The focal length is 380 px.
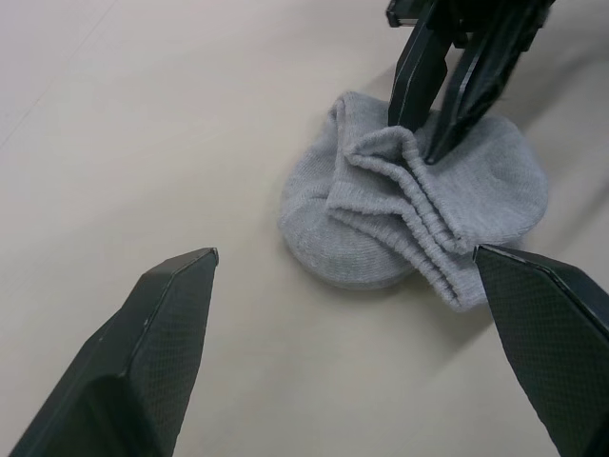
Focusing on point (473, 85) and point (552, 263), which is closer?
point (552, 263)

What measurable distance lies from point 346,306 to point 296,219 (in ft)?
0.141

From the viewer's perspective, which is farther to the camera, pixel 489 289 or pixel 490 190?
pixel 490 190

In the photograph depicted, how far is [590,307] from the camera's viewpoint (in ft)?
0.203

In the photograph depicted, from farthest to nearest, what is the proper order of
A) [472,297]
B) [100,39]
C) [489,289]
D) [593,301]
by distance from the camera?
[100,39]
[472,297]
[489,289]
[593,301]

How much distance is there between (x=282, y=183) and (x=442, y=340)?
0.339ft

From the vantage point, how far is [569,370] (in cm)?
6.5

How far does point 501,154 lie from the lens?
157mm

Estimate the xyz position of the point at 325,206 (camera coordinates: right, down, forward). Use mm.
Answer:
(11, -10, 159)

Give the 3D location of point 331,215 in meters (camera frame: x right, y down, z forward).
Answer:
(0.013, -0.005, 0.158)

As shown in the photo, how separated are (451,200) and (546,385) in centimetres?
8.4

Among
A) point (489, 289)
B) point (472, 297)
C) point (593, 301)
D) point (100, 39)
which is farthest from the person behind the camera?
point (100, 39)

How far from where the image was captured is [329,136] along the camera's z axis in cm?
18.3

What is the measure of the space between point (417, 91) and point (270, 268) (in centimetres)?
10.2

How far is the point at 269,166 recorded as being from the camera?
0.195 meters

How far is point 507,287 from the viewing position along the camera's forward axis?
0.085 m

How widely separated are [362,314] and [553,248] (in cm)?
8.8

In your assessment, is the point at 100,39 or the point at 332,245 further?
the point at 100,39

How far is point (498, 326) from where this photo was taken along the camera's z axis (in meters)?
0.090

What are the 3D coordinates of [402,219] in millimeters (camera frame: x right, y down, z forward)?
(41, -4, 147)

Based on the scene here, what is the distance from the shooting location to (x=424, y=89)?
0.546 ft

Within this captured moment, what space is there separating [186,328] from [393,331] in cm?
9.4

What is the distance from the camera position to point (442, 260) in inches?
5.33
